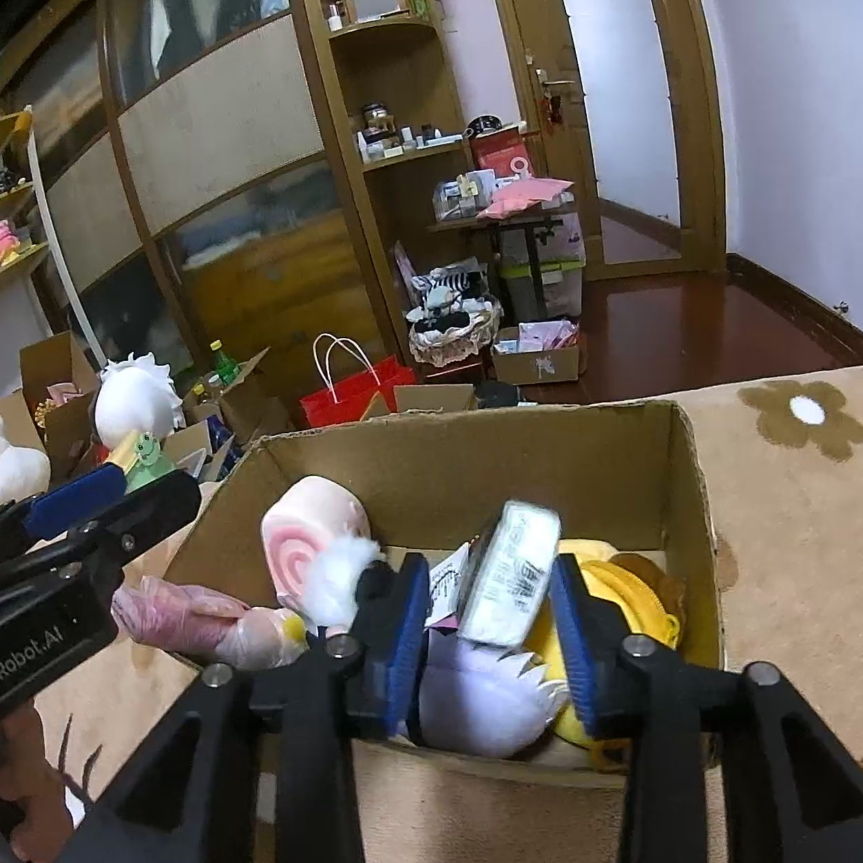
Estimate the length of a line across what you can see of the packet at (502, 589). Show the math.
Actual size ~ 4.9 cm
Opposite edges: (489, 645), (523, 501)
Size in pixels = sqrt((523 - 489)**2 + (645 - 501)**2) = 148 px
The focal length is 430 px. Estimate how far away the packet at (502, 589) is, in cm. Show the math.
Depth = focal length * actual size / size in pixels = 430 * 4.9 / 148 = 14.2 cm
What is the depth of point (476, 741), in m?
0.117
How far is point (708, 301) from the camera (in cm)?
153.8
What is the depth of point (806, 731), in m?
0.047
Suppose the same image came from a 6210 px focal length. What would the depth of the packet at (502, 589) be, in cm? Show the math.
Depth = focal length * actual size / size in pixels = 6210 * 4.9 / 148 = 205.6 cm
